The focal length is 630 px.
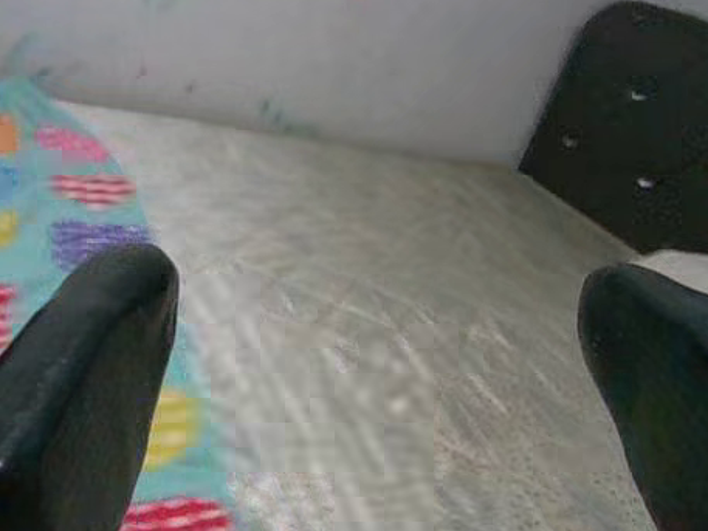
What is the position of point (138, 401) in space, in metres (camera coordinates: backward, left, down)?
(-0.085, 0.029, 0.018)

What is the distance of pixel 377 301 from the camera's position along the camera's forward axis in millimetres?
921

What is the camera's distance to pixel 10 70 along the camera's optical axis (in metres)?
1.185

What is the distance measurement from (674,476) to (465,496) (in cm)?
59.8

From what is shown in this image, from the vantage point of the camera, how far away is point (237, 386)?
669mm

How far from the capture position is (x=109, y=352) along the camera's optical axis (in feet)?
0.238

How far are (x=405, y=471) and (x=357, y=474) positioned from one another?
55 millimetres

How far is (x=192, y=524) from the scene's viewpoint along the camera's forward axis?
1.655 ft

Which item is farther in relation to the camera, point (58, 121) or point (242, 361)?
point (58, 121)

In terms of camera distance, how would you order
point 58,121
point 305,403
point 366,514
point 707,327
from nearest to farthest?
point 707,327, point 366,514, point 305,403, point 58,121

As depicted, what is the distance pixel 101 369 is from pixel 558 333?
1023 millimetres

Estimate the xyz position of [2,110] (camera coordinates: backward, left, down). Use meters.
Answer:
(-1.042, 0.594, -0.262)

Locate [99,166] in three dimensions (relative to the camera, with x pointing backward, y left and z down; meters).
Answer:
(-1.008, 0.412, -0.160)

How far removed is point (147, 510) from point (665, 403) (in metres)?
0.501

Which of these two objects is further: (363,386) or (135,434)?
(363,386)

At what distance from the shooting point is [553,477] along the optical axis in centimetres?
70.4

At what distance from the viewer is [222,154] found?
1242mm

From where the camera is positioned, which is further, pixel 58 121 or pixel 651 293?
pixel 58 121

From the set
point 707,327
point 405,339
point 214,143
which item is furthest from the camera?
point 214,143

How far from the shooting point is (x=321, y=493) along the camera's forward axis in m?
0.580

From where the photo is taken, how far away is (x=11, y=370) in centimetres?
6.5

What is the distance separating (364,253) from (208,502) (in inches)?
23.09

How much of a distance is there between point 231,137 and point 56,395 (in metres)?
1.342
